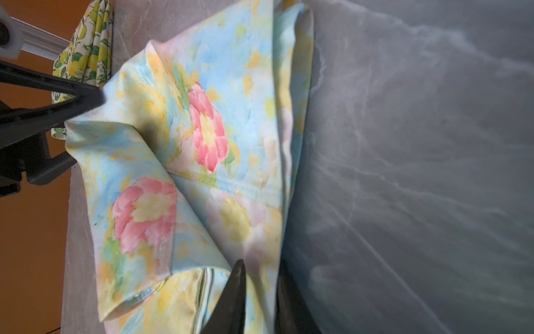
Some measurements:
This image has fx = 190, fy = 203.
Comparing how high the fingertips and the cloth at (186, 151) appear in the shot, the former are lower.
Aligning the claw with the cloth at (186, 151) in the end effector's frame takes 5.2 centimeters left and 3.3 centimeters up.
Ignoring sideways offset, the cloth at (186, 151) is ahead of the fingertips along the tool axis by 6.3 centimeters.
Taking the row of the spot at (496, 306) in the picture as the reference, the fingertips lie above it.
